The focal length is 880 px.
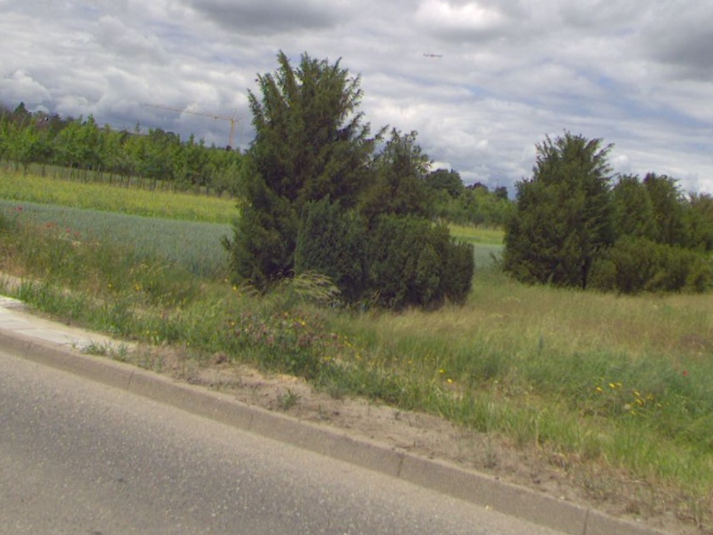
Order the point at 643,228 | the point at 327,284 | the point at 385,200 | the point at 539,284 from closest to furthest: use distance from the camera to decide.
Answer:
the point at 327,284
the point at 385,200
the point at 539,284
the point at 643,228

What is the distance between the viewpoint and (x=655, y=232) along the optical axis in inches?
1583

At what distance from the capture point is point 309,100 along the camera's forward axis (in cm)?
1866

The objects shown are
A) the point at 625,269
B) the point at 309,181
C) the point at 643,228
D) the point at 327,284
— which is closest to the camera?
the point at 327,284

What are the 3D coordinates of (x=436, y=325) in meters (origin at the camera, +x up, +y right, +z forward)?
(-1.03, 1.53, 16.86)

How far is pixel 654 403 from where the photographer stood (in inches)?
469

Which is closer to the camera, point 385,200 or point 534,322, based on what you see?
point 534,322

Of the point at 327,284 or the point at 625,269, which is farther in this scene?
the point at 625,269

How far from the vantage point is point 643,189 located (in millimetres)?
38827

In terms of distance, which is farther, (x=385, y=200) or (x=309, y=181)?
(x=385, y=200)

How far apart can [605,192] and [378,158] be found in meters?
15.6

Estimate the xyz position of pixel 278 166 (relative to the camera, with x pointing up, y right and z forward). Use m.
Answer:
(2.10, -1.66, 18.75)

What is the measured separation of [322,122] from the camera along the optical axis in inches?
764

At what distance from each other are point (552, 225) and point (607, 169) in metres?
4.38

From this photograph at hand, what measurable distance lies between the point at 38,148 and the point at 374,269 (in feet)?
196

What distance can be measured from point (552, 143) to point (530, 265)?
215 inches

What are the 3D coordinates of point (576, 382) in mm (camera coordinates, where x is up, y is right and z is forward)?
(-1540, 3117, 12594)

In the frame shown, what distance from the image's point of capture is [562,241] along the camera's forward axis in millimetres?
30941

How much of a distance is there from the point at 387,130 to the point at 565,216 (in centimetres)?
1303

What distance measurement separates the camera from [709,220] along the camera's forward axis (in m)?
49.1

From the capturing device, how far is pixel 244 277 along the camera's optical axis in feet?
62.7

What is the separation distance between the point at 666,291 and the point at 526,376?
83.2 ft

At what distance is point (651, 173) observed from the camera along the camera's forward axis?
42.1 meters
